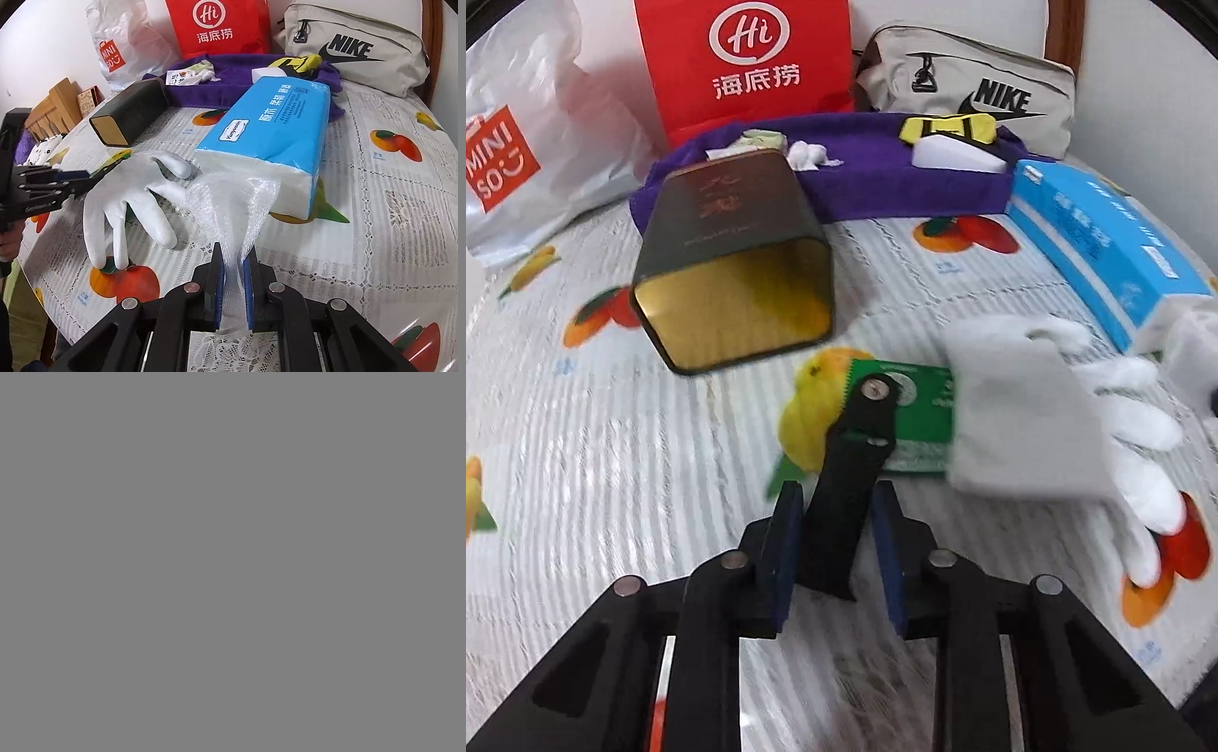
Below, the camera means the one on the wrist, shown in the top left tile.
1. depth from camera for the blue tissue pack at pixel (272, 132)
(A) 30.6 cm
(B) 46.0 cm
(C) 20.4 cm
(D) 13.6 cm
(D)
2. What depth would a depth sensor at the camera report for pixel (388, 179)?
(A) 15.9 cm
(B) 30.9 cm
(A)
3. quick q: pixel (282, 229) farther from cam than pixel (214, 261)?
(A) Yes
(B) No
(A)
